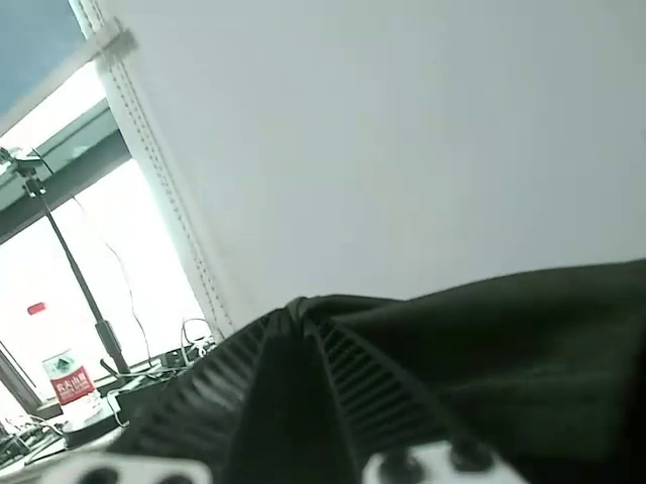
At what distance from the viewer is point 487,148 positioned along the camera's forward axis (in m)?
0.522

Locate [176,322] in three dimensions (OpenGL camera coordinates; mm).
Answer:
(-294, -160, -924)

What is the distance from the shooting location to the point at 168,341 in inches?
36.97

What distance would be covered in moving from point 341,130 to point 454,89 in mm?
140

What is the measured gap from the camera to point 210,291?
67.9cm

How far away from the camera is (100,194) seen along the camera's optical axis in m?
0.924

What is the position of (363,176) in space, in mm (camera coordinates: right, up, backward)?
(54, 84, -574)

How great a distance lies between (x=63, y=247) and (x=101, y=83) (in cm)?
37.5

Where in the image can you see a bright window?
(62, 261)

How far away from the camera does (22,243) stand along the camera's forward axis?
1025 millimetres

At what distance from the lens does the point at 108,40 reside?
0.633 m

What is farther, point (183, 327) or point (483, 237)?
point (183, 327)

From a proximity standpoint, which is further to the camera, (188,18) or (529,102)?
(188,18)

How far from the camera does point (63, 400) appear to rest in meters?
0.881

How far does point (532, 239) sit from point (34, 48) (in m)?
0.875

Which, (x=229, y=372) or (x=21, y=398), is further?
(x=21, y=398)

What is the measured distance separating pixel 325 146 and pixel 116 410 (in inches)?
24.96

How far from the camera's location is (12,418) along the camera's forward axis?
1.104 m
